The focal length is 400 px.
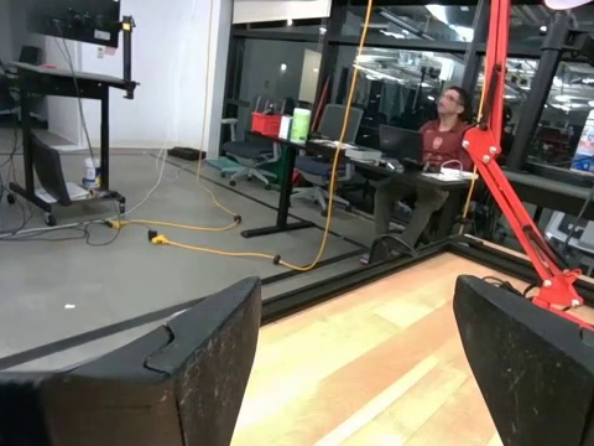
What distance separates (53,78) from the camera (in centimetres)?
242.4

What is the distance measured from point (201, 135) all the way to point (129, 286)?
9.445ft

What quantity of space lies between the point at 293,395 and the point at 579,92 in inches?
125.49

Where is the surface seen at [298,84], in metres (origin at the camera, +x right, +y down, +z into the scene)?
(0.028, -1.488, 4.336)

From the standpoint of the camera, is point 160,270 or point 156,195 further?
point 156,195

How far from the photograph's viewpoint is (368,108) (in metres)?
3.696

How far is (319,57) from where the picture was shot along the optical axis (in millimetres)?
4156

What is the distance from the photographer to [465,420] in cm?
34.4

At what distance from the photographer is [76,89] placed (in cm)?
250.1

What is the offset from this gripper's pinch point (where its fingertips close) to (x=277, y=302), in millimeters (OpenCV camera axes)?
(-39, 74, 364)

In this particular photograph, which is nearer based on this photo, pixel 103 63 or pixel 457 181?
pixel 457 181

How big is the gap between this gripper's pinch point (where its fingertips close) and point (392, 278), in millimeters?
532

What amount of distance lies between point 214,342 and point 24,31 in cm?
310.5

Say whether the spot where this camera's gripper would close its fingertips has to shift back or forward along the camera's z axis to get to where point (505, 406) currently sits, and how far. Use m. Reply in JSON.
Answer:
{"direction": "back", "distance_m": 0.029}

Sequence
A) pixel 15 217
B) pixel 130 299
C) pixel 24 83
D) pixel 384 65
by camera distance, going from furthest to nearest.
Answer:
pixel 384 65 > pixel 15 217 > pixel 24 83 > pixel 130 299

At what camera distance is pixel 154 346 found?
6.8cm

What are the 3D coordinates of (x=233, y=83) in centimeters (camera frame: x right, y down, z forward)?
(-73.4, -162.5, 474.3)

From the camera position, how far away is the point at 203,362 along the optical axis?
70 mm

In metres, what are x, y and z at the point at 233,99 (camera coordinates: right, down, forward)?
(-0.728, -1.425, 4.705)

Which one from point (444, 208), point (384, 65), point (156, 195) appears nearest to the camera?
point (444, 208)

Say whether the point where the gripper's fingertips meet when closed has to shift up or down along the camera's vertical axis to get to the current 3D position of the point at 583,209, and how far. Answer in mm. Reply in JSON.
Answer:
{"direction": "up", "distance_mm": 51}

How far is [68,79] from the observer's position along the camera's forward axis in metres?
2.462

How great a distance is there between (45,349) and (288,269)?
1.322 meters

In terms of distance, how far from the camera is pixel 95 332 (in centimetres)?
162.6

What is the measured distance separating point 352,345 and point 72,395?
0.418 meters

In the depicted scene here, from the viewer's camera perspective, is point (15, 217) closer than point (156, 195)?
Yes

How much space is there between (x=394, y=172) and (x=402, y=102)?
6.035 ft
